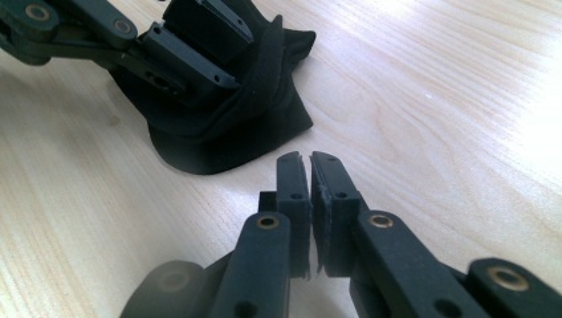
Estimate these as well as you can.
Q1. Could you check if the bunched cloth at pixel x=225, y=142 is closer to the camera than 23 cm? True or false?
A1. True.

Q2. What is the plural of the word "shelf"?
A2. The plural of "shelf" is "shelves".

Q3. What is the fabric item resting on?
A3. It is resting on a surface with a pale wood grain.

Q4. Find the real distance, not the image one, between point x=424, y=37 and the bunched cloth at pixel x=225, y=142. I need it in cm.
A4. About 13.9 cm.

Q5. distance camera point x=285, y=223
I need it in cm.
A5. About 6.1 cm.

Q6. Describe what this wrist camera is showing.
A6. The camera's own dark gripper points forward from the bottom edge with its two fingers close together. Beyond it, a second dark robot arm reaches in from the upper left over a black fabric item. Everything is set on a light wood-grain surface with bright glare toward the right.

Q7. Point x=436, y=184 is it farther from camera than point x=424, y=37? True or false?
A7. False.

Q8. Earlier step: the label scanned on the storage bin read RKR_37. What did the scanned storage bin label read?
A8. The label read RKR_37.

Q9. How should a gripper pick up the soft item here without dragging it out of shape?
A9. Pinch a raised fold gently and lift slowly straight up.

